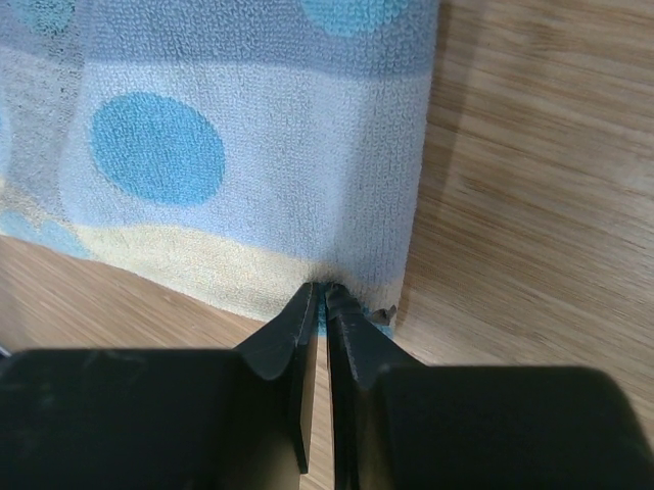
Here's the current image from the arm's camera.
depth at pixel [366, 209]: 5 in
pixel [320, 347] distance to camera: 7 in
pixel [412, 47] distance from lens: 4 in
estimated depth of pixel [340, 36]: 4 in
closer: pixel [50, 277] or pixel [511, 69]: pixel [511, 69]
depth at pixel [374, 74]: 4 in
